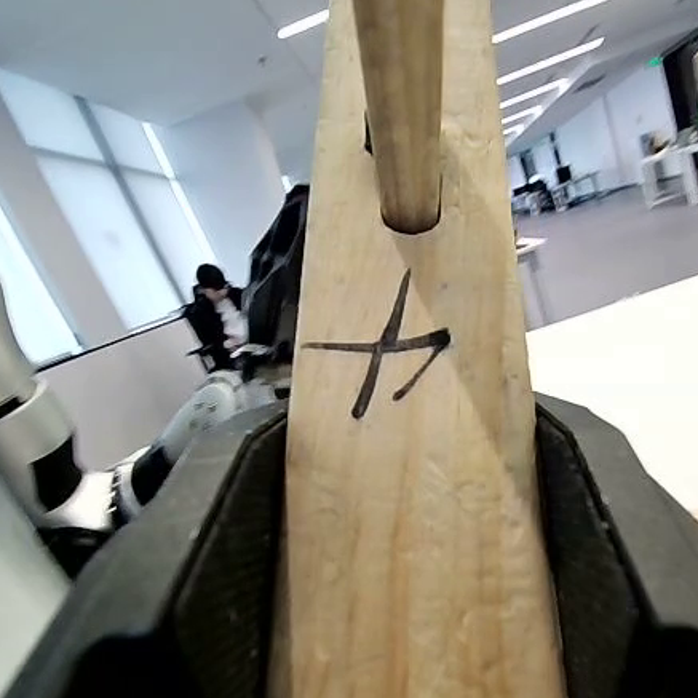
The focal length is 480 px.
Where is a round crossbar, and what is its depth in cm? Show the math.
Position in the image: (398, 88)
Edge pixels: (366, 104), (441, 104)
Span in the image = 441 - 366 = 75 px
Physical span ≈ 1.1 cm
Depth = focal length · physical span / span in the image = 480 · 1.1 / 75 = 7.0 cm
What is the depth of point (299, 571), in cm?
7.7
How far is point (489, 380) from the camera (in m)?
0.08
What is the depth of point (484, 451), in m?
0.08
